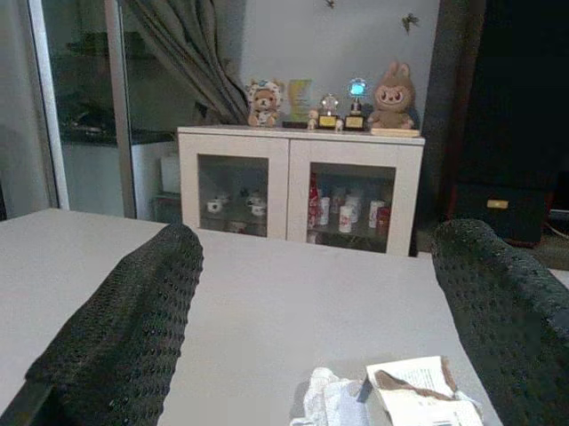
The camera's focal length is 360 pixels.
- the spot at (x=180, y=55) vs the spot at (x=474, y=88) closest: The spot at (x=474, y=88).
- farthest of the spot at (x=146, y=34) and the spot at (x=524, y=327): The spot at (x=146, y=34).
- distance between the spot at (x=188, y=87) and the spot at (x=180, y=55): 0.12 metres.
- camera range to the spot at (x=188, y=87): 1.41 metres.
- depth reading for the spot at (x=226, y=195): 1.27 metres.
